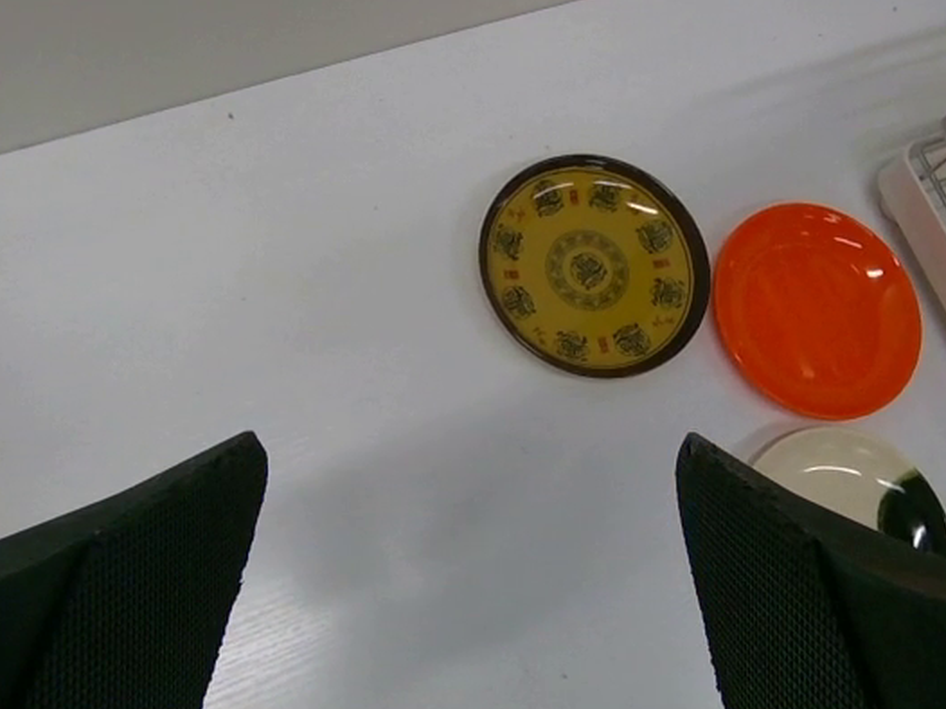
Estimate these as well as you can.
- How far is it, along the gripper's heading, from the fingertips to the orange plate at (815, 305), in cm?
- Roughly 25.4 cm ahead of the tips.
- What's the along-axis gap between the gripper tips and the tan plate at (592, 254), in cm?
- It's 26.7 cm.
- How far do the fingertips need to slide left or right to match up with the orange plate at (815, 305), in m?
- 0.222 m to the right to line up with the orange plate at (815, 305).
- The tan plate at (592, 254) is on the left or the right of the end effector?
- From what I can see, right.
